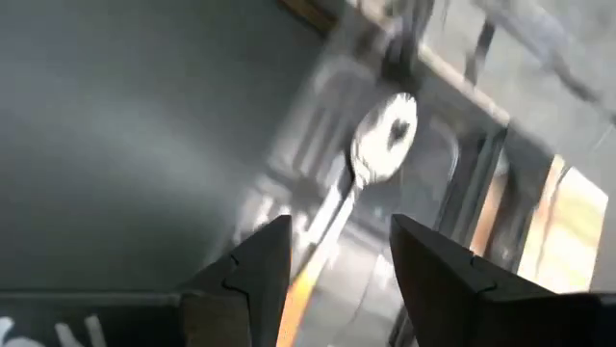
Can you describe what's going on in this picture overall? Two dark gripper fingers reach in from the bottom toward a spoon-like utensil with a pale head and an orange lower end. It lies over what looks like a pale or clear tray. A plain dark surface fills much of the left side, and the picture is rather blurry.
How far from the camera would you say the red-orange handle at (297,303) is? Approx. 214 mm.
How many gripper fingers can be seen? Two
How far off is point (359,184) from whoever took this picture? Approx. 242 mm.
